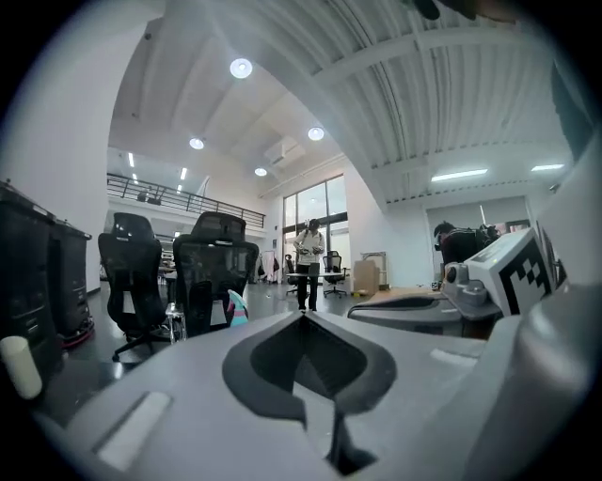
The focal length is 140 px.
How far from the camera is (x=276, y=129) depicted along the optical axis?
12.313 feet

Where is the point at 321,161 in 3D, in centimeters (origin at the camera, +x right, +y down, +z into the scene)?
(69.3, -294.0, 478.5)

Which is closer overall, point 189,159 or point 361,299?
point 361,299

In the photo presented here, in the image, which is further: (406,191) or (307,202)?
(307,202)

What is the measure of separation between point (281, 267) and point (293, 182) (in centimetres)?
371.3

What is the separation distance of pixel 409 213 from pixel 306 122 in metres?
4.039

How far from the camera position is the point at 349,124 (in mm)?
1434

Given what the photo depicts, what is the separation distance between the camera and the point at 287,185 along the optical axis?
19.845 feet

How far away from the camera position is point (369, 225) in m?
4.117

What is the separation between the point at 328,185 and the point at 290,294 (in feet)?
13.537

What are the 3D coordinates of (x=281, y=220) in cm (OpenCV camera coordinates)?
(-92.1, -92.8, 626.4)

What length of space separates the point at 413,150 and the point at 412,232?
2402 millimetres

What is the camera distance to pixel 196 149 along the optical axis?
4016mm

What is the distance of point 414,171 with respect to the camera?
2263 millimetres

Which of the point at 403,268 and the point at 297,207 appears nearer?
the point at 403,268

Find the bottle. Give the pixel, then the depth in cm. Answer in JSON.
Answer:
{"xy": [237, 308], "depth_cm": 37.6}

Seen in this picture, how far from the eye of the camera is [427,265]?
3.045 m

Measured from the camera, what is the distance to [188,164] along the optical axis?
161.59 inches
